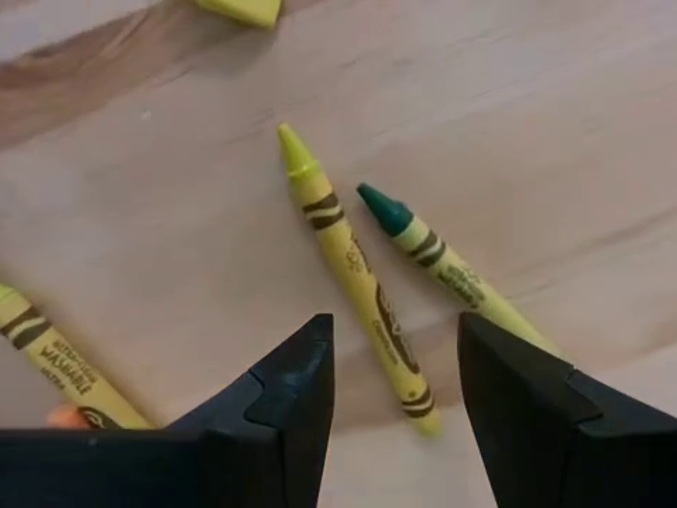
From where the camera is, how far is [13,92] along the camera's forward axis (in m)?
0.098

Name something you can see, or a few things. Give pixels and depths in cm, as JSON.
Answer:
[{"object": "yellow crayon", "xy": [363, 275], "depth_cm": 11.4}]

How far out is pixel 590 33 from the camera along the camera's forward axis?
0.104m

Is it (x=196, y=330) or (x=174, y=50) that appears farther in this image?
(x=196, y=330)

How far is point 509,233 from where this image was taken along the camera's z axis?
118 millimetres

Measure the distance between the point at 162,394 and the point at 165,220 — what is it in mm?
49

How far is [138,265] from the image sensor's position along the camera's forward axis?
11.2 centimetres

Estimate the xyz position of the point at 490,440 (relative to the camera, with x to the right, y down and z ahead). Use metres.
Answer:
(0.029, 0.036, 0.085)

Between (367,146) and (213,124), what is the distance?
35 millimetres

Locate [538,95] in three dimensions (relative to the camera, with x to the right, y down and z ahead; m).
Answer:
(0.048, -0.038, 0.107)

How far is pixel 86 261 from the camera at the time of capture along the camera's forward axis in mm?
111

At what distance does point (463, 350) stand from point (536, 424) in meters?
0.033

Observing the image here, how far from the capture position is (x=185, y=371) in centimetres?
12.3

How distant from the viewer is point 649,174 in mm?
116

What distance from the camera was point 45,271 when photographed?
111 millimetres

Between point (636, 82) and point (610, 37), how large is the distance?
1.3cm

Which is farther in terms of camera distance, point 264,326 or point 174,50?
point 264,326
